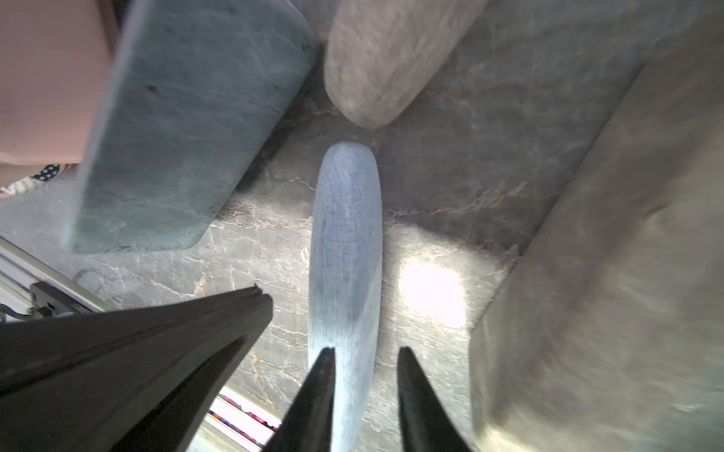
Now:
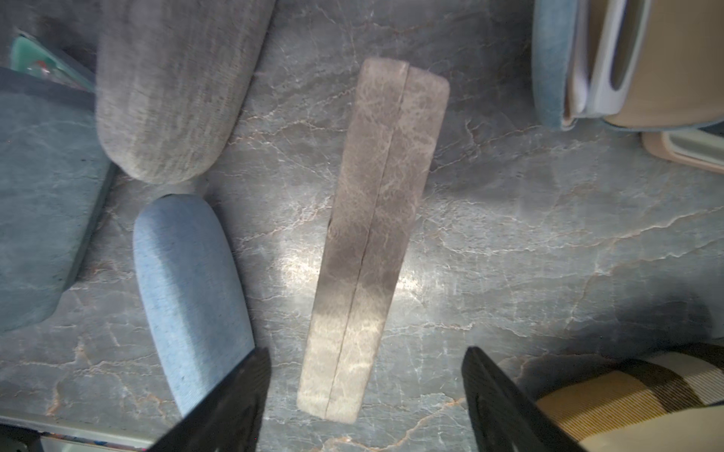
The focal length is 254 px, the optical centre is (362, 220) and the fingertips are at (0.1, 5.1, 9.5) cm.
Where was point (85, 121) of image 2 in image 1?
[294, 41]
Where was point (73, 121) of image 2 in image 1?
[286, 37]
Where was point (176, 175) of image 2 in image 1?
[379, 116]
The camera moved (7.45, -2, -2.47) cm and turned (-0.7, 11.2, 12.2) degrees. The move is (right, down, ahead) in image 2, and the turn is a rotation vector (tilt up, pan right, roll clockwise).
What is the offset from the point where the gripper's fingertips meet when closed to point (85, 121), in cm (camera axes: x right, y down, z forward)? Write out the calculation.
Same point in image 1: (294, 41)
Lens distortion: small
Corrected for the turn = (294, 41) rotated by (0.7, -11.2, -12.2) degrees = (195, 45)
Disparity in x = 195 - 85 = 110 px
Pixels from centre = 195 - 362 = -167 px
Depth = (focal length · move right - pixels from centre · move ahead) / disparity = (254 · 7.45 - (-167) · (-2.47)) / 110 = (1892.3 - 412.49) / 110 = 1479.81 / 110 = 13.5 cm
Right of the camera ≈ -14.8 cm
Down from the camera ≈ -4.9 cm
From the fingertips = (right, down, depth) - fingertips = (-14.8, -4.9, 13.5) - (0.1, 5.1, 9.5) = (-14.9, -10.0, 4.0) cm
Between the fingers? no
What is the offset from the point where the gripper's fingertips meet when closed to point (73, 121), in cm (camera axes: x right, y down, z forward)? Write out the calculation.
Same point in image 1: (286, 37)
Lens distortion: small
Corrected for the turn = (286, 37) rotated by (0.7, -11.2, -12.2) degrees = (184, 42)
Disparity in x = 184 - 73 = 111 px
Pixels from centre = 184 - 362 = -178 px
Depth = (focal length · move right - pixels from centre · move ahead) / disparity = (254 · 7.45 - (-178) · (-2.47)) / 111 = (1892.3 - 439.66) / 111 = 1452.64 / 111 = 13.1 cm
Right of the camera ≈ -15.0 cm
Down from the camera ≈ -4.8 cm
From the fingertips = (right, down, depth) - fingertips = (-15.0, -4.8, 13.1) - (0.1, 5.1, 9.5) = (-15.1, -9.9, 3.6) cm
Between the fingers? no
